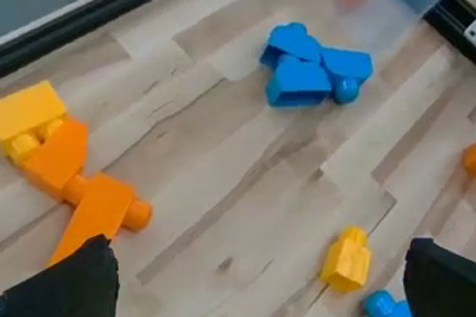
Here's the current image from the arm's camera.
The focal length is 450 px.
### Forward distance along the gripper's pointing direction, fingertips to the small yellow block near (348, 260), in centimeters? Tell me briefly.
About 27.1 cm along the axis.

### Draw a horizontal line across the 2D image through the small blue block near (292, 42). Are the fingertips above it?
No.

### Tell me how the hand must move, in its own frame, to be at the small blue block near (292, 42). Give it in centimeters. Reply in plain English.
6.7 cm to the right, 2.6 cm up and 44.0 cm forward in the hand's frame.

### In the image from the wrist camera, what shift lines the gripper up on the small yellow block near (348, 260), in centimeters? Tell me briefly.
Approximately 10.5 cm to the right and 15.8 cm down.

